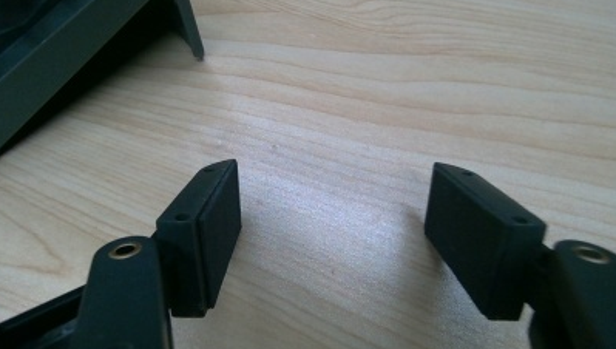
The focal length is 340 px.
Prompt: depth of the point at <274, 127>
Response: 12.6 centimetres

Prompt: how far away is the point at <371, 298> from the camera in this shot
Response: 9.7 centimetres

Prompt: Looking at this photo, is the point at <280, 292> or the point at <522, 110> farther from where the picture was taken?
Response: the point at <522, 110>

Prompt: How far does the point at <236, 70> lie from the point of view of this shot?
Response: 14.0 centimetres

